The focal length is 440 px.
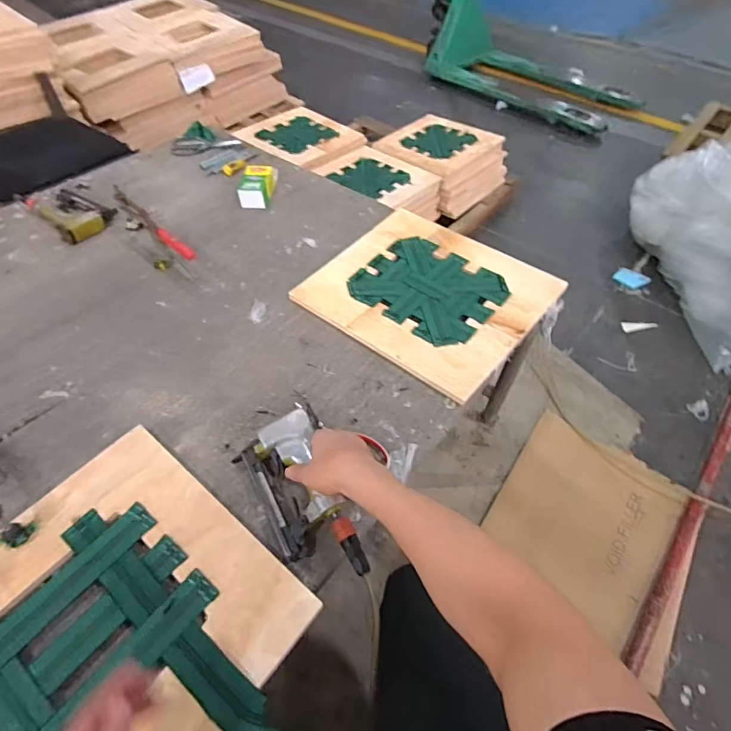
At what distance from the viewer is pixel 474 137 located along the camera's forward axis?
1.95 m

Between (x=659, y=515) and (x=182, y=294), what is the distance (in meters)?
1.29

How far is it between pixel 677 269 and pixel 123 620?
2.02 m

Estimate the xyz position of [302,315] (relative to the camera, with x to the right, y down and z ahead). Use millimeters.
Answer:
(-126, -101, 888)

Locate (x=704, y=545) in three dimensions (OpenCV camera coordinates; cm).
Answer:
(87.5, 46.6, 114.5)

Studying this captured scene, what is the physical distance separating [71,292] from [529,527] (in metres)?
1.19

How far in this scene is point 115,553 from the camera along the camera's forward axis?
0.59 m

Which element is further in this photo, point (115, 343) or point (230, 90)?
point (230, 90)

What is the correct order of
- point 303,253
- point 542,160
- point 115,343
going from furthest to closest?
point 542,160, point 303,253, point 115,343

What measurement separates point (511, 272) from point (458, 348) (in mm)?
254

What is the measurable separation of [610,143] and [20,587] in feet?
9.18

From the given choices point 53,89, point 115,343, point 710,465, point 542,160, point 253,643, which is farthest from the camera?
point 542,160

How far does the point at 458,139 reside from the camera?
1942mm

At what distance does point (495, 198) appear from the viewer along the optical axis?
6.539 feet

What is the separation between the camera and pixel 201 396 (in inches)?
29.95

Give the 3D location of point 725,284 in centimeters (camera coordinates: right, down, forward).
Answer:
(123.7, -27.7, 152.3)

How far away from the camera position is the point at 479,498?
1.22m

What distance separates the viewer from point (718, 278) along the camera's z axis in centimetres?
155.1

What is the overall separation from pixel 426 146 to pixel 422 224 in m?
1.03

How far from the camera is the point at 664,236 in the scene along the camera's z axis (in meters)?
1.76

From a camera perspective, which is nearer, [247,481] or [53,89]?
[247,481]

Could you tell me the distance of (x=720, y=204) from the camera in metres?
1.53

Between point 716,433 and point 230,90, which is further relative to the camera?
point 230,90
